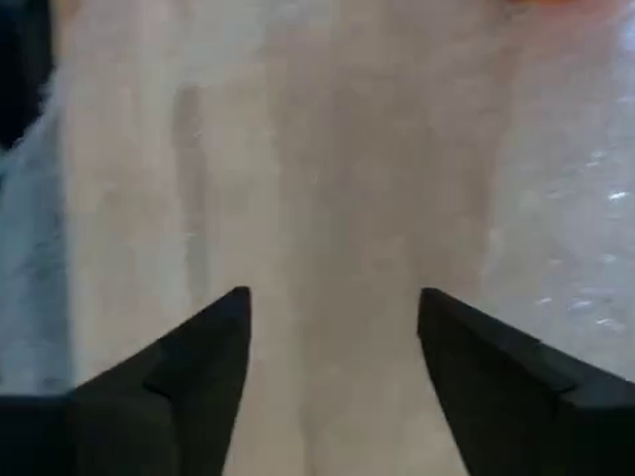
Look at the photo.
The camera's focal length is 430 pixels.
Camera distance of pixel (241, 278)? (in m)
0.183
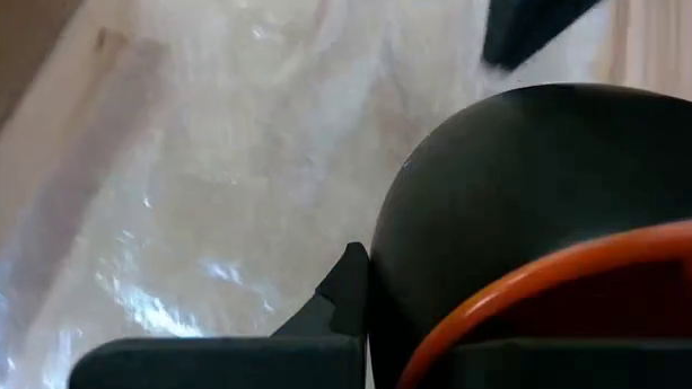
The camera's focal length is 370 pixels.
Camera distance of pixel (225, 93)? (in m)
0.250
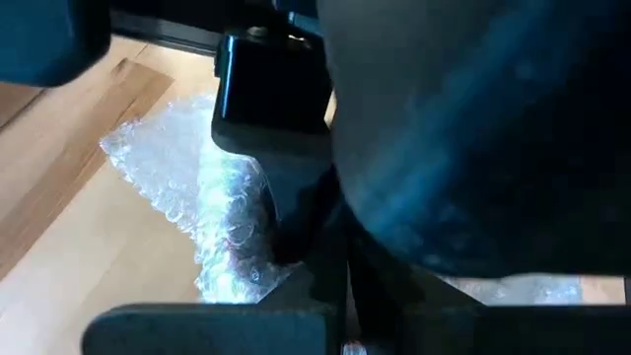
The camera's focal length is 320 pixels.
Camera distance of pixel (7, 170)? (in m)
0.203
